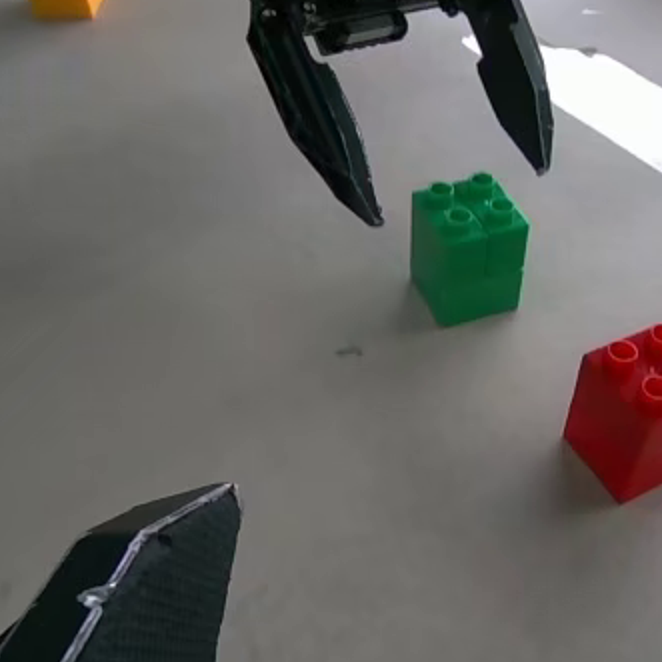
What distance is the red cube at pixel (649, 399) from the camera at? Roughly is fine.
approx. 199 mm

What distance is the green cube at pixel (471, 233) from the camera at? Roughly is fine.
approx. 251 mm

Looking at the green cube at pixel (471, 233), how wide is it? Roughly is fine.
approx. 42 mm

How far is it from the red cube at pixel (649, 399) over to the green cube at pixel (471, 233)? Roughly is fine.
approx. 87 mm

